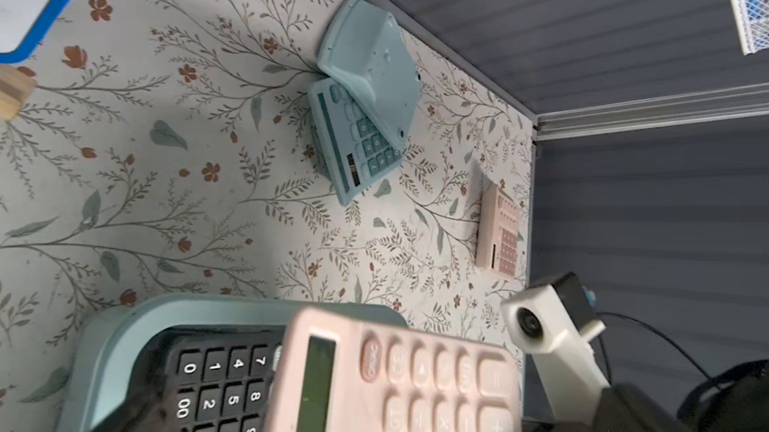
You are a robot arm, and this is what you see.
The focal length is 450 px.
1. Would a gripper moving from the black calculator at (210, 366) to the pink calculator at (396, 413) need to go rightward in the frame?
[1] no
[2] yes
2
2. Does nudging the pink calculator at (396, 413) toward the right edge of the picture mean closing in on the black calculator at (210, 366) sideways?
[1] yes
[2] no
2
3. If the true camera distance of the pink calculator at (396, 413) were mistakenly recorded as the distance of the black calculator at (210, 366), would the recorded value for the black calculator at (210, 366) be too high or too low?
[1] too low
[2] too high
1
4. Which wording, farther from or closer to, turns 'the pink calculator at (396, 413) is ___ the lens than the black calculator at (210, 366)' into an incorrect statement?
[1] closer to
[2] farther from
2
